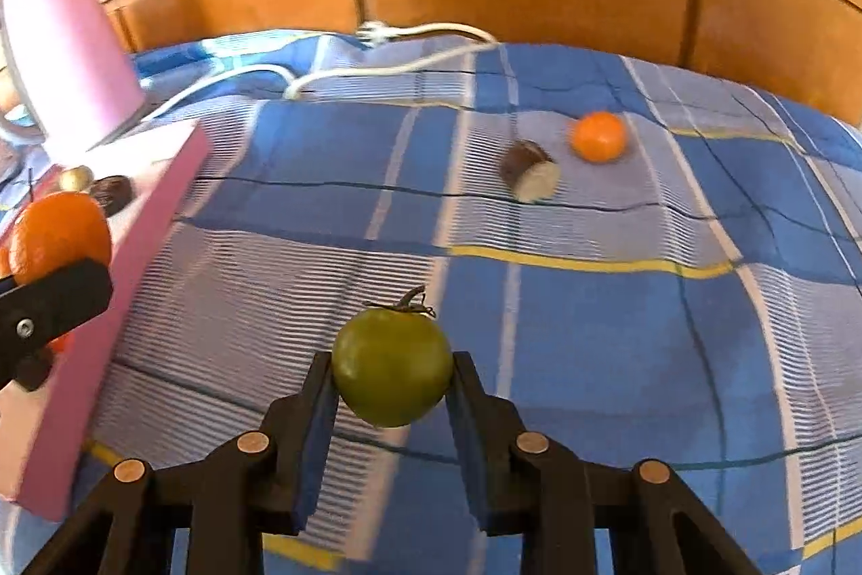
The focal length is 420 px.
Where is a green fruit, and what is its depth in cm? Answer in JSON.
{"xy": [390, 354], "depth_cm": 10.2}
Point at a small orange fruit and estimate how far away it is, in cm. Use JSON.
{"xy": [597, 137], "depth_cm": 24.2}
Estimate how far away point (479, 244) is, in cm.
21.5
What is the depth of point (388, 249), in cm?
22.0
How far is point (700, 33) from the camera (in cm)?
33.5
